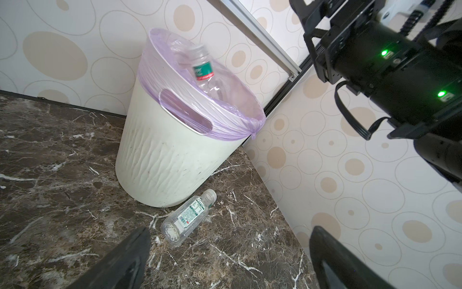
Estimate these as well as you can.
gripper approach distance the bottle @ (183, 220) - 7 inches
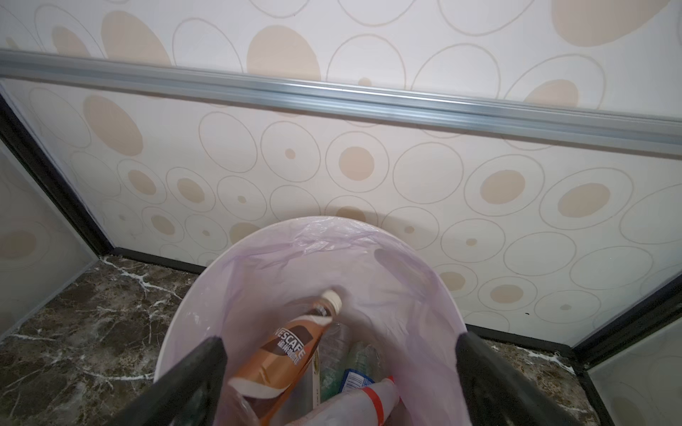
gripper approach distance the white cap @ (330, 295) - 8 inches
